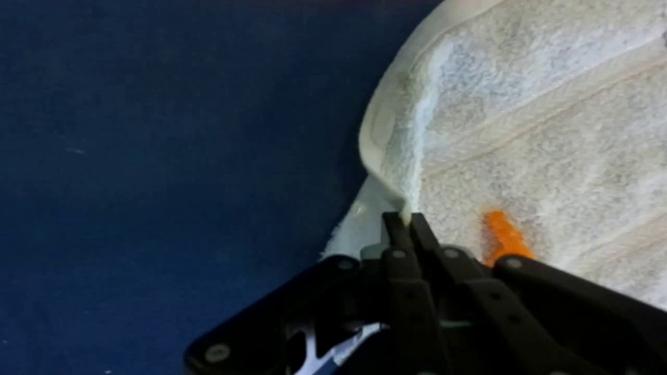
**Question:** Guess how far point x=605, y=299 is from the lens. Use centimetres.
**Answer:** 10.3 centimetres

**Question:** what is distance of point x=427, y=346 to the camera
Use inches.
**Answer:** 3.1 inches

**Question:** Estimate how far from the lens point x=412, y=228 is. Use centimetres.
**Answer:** 15.7 centimetres

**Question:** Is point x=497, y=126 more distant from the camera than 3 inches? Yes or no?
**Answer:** yes

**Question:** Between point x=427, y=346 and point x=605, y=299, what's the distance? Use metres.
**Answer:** 0.059 metres

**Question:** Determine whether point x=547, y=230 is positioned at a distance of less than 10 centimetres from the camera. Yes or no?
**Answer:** no

